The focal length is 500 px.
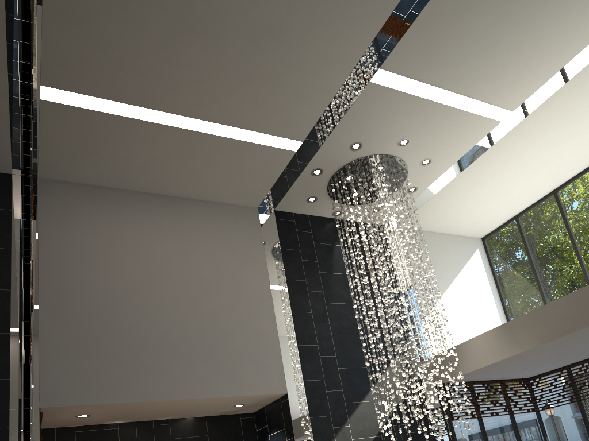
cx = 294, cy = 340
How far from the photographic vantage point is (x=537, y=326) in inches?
272

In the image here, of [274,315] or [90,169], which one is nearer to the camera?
[90,169]

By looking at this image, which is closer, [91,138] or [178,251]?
[91,138]

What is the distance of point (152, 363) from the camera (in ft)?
21.2

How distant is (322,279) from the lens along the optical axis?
325 inches

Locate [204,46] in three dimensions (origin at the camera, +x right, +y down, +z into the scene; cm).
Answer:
(-94, -305, 517)

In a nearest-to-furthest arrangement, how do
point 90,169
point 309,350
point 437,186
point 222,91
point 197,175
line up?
point 222,91 < point 90,169 < point 197,175 < point 309,350 < point 437,186

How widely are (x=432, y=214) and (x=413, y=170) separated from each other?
1634 mm

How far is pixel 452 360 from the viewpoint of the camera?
8291 millimetres

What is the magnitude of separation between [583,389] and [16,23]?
9.40 metres

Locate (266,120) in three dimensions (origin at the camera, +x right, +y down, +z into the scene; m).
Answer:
(-0.36, -2.79, 6.32)

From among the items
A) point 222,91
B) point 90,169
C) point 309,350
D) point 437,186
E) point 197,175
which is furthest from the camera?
point 437,186

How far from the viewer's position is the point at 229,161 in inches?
274

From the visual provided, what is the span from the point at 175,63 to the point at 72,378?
3753mm

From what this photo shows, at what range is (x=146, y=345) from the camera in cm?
651

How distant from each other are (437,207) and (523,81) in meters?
2.86

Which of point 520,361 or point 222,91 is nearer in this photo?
point 222,91

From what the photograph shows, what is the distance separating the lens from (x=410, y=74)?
598 cm

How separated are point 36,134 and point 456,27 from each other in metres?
4.98

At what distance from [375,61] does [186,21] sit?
217cm

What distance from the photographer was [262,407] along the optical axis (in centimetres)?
796

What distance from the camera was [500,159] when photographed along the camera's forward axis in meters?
7.96

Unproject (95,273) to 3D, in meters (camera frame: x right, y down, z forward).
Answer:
(-2.62, -0.88, 6.54)
